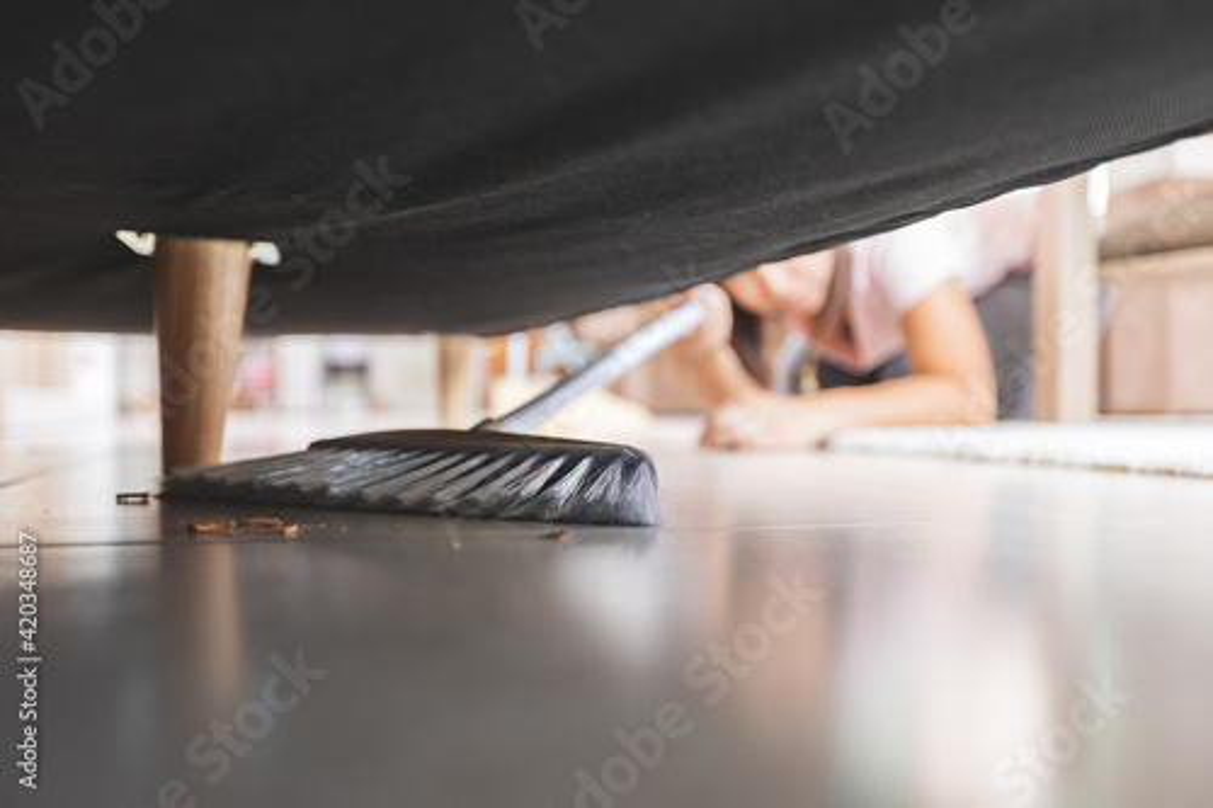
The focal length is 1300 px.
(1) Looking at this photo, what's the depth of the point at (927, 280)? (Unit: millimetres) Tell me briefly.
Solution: Around 1467 millimetres.
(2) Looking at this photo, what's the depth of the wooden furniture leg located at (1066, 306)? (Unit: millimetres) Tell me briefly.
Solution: Around 1483 millimetres.
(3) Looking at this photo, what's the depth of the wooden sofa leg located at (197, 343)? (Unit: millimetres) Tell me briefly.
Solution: Around 806 millimetres.
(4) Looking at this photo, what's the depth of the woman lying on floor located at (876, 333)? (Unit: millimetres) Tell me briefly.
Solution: Around 1704 millimetres.
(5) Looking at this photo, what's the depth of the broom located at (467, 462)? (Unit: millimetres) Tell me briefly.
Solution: Around 771 millimetres.
